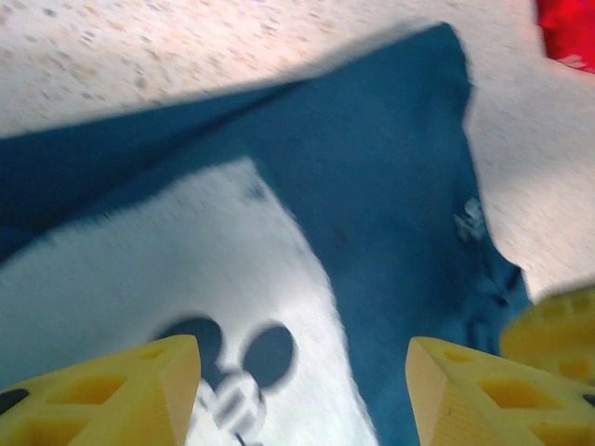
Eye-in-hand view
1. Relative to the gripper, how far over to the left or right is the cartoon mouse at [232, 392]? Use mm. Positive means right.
-25
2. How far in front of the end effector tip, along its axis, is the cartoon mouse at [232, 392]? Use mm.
21
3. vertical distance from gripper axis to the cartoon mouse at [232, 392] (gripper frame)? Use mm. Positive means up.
-42
